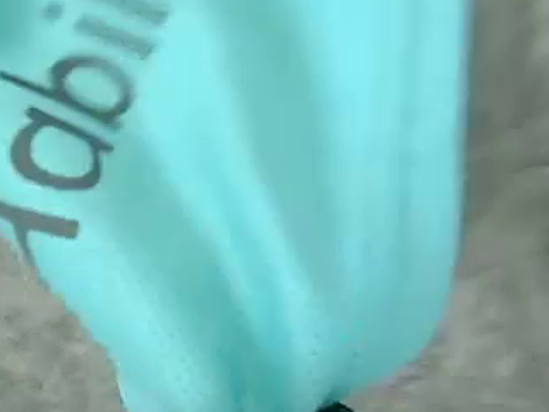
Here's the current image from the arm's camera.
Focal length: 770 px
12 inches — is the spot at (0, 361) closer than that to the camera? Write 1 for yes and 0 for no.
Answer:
1
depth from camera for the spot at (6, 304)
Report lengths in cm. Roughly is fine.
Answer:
Depth: 24 centimeters.
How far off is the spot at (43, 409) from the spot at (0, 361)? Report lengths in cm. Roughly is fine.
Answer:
About 2 centimeters, straight-line.
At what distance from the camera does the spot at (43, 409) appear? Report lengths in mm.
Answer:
About 246 millimeters from the camera.
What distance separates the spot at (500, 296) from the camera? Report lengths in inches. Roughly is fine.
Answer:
The depth is 9 inches.
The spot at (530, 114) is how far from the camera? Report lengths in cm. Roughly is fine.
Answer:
Roughly 23 centimeters.
